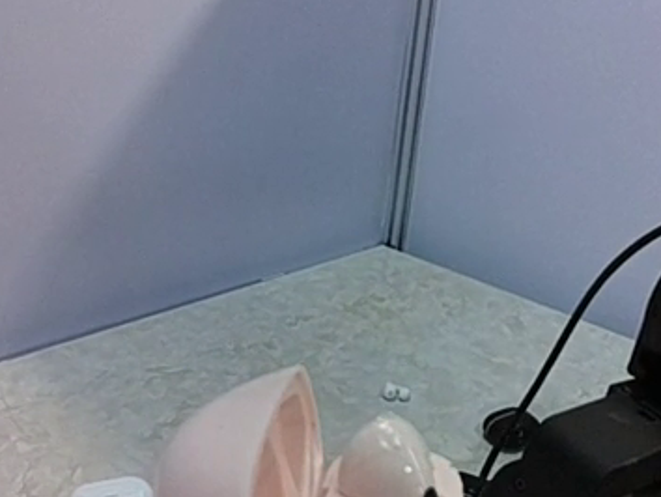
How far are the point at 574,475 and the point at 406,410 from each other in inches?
16.94

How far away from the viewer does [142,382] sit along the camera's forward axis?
0.617m

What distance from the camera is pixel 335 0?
861 millimetres

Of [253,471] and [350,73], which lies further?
[350,73]

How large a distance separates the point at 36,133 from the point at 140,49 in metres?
0.151

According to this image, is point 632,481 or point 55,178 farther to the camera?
point 55,178

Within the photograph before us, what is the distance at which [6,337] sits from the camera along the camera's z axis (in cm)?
63.8

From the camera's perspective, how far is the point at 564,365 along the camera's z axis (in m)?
0.721

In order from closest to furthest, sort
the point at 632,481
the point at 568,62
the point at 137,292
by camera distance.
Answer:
the point at 632,481 < the point at 137,292 < the point at 568,62

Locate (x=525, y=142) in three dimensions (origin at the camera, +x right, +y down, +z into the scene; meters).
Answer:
(0.297, -0.163, 0.933)

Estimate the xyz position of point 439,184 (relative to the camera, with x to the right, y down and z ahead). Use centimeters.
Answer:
(18.4, -10.9, 105.9)

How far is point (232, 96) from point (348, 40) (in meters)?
0.222

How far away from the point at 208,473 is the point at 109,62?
65.6 cm

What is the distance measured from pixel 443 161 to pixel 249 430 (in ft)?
3.301

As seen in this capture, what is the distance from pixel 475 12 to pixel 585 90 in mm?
226

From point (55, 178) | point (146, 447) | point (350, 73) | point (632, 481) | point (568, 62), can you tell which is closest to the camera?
point (632, 481)

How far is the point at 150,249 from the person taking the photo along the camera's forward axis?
0.760m

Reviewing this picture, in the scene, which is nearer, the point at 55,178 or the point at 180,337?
the point at 55,178

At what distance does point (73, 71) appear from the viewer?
0.616 metres

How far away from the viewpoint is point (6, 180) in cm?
59.4

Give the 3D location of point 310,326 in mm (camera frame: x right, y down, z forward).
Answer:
(-24, 94, 771)

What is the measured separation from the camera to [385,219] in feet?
3.641

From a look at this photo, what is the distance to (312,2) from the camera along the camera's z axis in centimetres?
83.0
